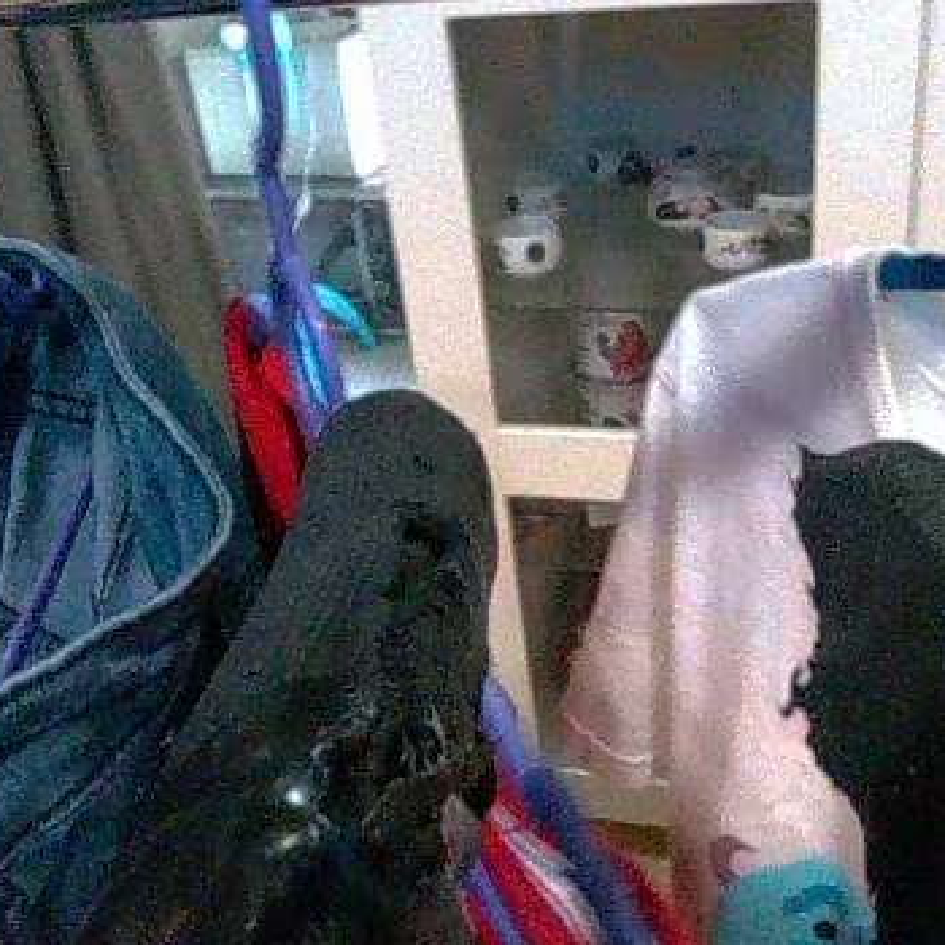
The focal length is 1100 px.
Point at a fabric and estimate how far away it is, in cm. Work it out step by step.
Position in the image: (346, 684)
Opposite edges: (204, 699), (476, 830)
Apparent size = √((476 - 204)² + (830 - 699)²) = 302 px
Real size ≈ 1.9 cm
Depth = focal length · real size / apparent size = 1100 · 1.9 / 302 = 6.9 cm
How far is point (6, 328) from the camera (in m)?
0.295
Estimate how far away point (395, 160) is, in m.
0.802
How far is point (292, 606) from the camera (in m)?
0.071
